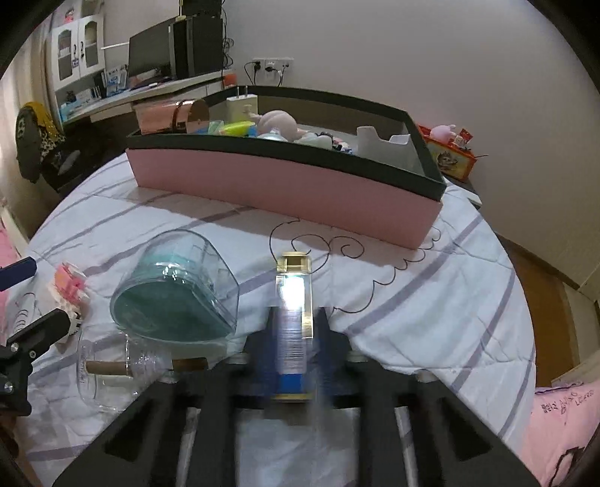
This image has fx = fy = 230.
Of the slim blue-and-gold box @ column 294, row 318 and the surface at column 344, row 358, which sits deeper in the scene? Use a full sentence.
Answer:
Of the slim blue-and-gold box @ column 294, row 318 and the surface at column 344, row 358, the one farther from the camera is the slim blue-and-gold box @ column 294, row 318.
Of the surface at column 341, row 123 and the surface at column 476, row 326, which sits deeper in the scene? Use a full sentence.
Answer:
Of the surface at column 341, row 123 and the surface at column 476, row 326, the one farther from the camera is the surface at column 341, row 123.
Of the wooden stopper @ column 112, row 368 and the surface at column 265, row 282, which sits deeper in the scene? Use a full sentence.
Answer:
Of the wooden stopper @ column 112, row 368 and the surface at column 265, row 282, the one farther from the camera is the surface at column 265, row 282.
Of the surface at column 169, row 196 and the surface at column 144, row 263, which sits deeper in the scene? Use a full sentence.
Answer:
Of the surface at column 169, row 196 and the surface at column 144, row 263, the one farther from the camera is the surface at column 169, row 196.
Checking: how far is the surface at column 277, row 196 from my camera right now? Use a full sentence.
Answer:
The surface at column 277, row 196 sits 16.3 cm from the camera.
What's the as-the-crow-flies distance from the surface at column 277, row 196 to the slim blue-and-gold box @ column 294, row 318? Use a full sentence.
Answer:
The estimated distance from the slim blue-and-gold box @ column 294, row 318 to the surface at column 277, row 196 is 9.4 cm.
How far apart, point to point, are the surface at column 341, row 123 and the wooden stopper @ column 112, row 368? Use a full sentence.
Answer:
distance from the surface at column 341, row 123 to the wooden stopper @ column 112, row 368 is roughly 36.8 cm
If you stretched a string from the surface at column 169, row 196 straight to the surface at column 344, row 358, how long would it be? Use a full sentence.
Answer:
The actual distance between the surface at column 169, row 196 and the surface at column 344, row 358 is close to 19.3 cm.
